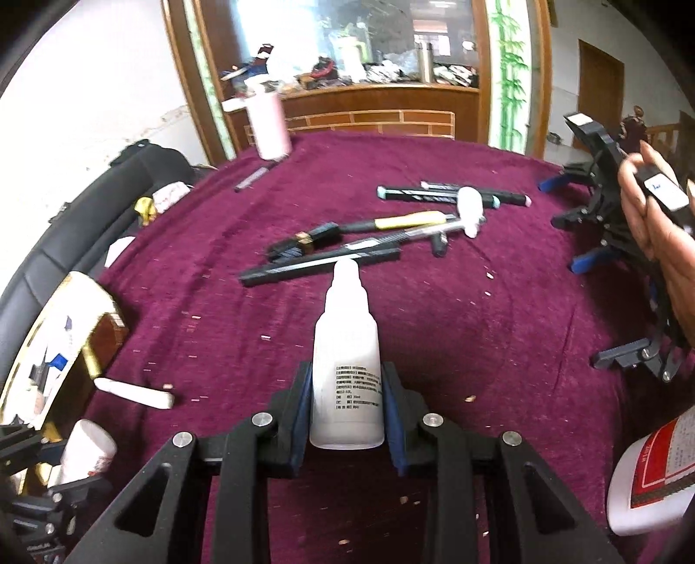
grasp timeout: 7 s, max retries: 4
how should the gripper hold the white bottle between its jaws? Squeeze it gently on both sides, since a soft plastic bottle could deform and push out its contents.
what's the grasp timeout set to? The grasp timeout is set to 7 s.
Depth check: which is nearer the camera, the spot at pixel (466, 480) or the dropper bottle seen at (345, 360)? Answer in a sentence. The nearer to the camera, of the spot at pixel (466, 480) and the dropper bottle seen at (345, 360), is the spot at pixel (466, 480).
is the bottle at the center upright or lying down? upright
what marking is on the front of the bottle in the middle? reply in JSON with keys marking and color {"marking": "lines of small printed text", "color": "black"}
